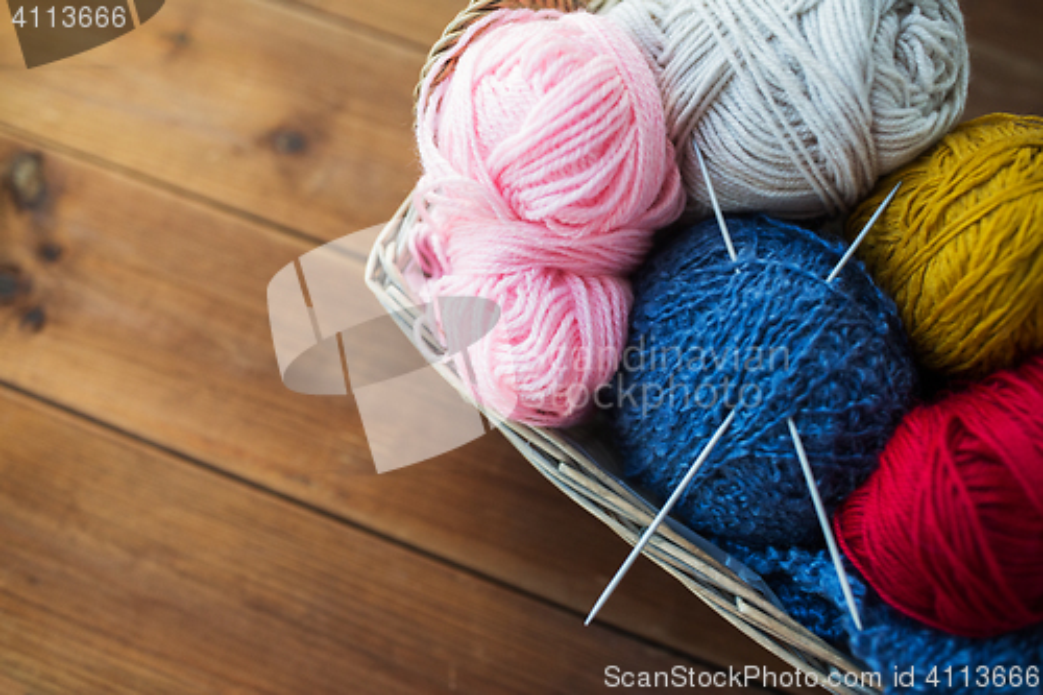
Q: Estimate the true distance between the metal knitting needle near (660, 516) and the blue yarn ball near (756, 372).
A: ~55 mm
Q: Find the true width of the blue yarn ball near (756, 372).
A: ~94 mm
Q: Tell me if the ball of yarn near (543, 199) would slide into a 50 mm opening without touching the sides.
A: no
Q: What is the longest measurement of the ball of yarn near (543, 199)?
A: ~133 mm
